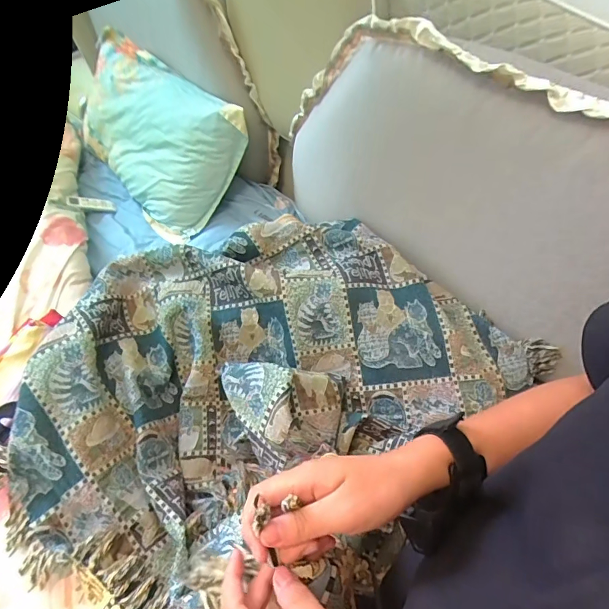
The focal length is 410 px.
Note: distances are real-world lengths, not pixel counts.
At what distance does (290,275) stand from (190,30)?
2.157 ft

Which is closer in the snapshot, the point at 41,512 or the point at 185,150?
the point at 41,512

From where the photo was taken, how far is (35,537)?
0.629 m

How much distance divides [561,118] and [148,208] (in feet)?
3.163

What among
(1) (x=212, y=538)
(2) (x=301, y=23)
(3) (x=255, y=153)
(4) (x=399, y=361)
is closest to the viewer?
(1) (x=212, y=538)

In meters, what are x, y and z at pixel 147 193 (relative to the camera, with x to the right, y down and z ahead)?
(-0.423, -0.301, 1.098)

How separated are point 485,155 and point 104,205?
3.337 feet

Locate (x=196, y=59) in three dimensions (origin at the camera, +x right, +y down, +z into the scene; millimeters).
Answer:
(-269, -609, 1010)

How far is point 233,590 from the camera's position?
0.249 meters

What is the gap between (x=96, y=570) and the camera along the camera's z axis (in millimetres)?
596

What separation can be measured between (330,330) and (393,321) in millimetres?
119

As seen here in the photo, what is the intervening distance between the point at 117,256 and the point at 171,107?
406 millimetres

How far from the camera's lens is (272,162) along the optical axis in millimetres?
1162

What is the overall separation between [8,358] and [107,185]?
683 mm

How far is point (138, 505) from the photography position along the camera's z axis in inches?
26.05

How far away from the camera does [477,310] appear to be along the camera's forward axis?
827 mm

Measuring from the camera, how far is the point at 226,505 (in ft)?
2.169

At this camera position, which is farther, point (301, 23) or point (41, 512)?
point (301, 23)

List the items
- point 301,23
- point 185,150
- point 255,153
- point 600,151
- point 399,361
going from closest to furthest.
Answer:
point 600,151 → point 399,361 → point 301,23 → point 185,150 → point 255,153

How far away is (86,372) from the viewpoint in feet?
2.353

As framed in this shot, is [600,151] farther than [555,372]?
No

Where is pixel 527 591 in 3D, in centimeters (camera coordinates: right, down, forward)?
(10.1, 13.0, 18.4)

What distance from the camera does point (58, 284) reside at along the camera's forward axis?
89.0 cm
